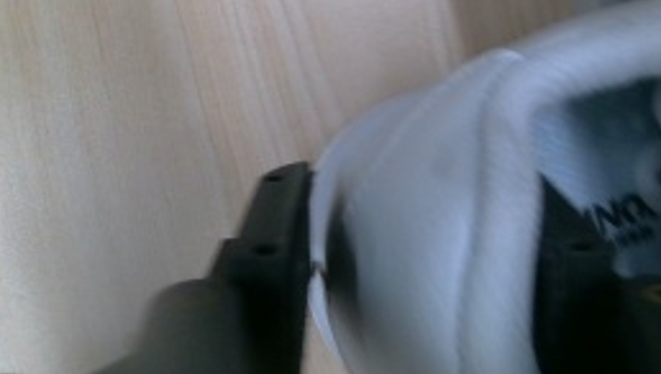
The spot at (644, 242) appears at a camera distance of 137 mm.
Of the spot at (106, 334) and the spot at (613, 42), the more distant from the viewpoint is the spot at (106, 334).
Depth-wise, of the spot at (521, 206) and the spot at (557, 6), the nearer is the spot at (521, 206).
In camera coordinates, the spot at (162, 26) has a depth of 172 mm.
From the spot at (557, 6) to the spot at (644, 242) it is 84 mm.
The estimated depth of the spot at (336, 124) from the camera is 176 mm.
